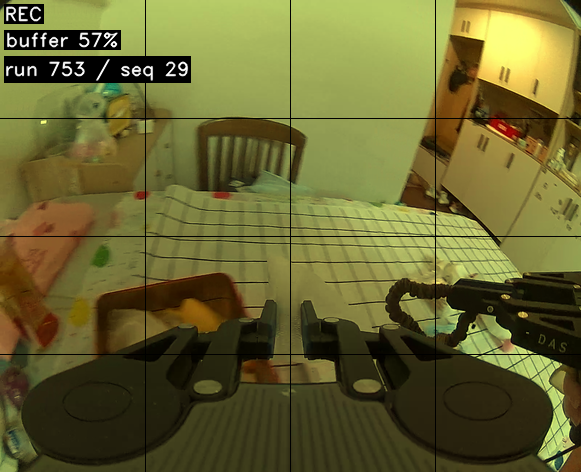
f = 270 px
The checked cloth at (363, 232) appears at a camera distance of 23in.
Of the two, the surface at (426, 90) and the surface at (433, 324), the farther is the surface at (426, 90).
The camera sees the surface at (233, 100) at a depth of 41in.
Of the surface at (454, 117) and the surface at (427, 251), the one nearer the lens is the surface at (427, 251).
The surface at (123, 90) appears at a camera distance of 34in.
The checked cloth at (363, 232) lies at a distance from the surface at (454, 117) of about 116in.
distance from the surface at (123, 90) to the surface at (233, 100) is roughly 20in
